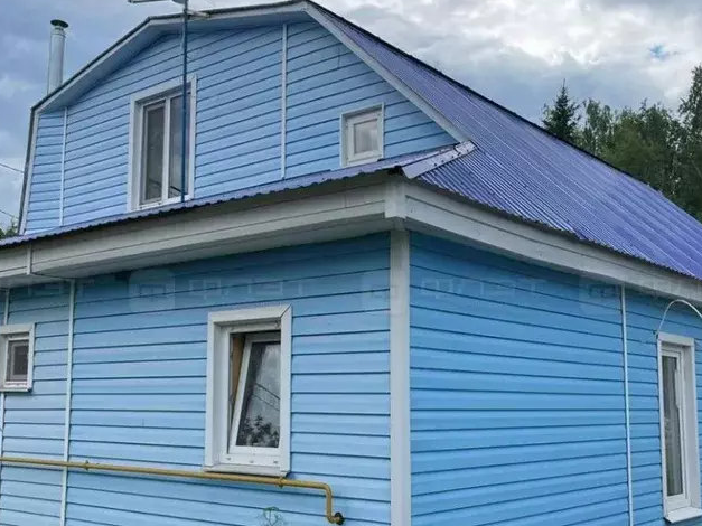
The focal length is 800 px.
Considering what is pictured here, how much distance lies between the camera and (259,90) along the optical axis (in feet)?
27.7

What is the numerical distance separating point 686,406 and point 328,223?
5.31 m

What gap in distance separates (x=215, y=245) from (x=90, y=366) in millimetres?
2009

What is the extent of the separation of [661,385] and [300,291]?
4279mm

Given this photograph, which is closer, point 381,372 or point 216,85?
point 381,372

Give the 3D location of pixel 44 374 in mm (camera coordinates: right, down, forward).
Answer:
(-2677, 972, 6898)

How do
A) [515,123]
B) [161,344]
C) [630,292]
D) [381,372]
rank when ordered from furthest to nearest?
[515,123] → [630,292] → [161,344] → [381,372]

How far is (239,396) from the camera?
18.0 ft

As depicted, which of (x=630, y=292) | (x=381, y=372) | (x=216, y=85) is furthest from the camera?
(x=216, y=85)

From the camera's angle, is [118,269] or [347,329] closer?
[347,329]

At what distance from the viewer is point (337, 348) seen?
4901mm

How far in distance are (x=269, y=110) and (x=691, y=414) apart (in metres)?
5.30

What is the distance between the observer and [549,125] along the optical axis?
31635mm

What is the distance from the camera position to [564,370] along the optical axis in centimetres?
616

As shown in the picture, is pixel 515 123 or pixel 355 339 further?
pixel 515 123

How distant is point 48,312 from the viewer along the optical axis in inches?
273

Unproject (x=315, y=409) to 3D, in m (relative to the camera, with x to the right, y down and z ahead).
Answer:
(-0.22, 0.91, 4.94)

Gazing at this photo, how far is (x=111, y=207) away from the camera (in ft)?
30.7

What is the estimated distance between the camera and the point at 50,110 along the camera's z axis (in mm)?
10343

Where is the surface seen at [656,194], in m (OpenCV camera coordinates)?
(5.39, -1.21, 14.26)

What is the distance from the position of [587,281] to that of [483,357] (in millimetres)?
1784

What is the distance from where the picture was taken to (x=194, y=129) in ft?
29.1

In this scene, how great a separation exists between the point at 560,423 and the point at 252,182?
397cm
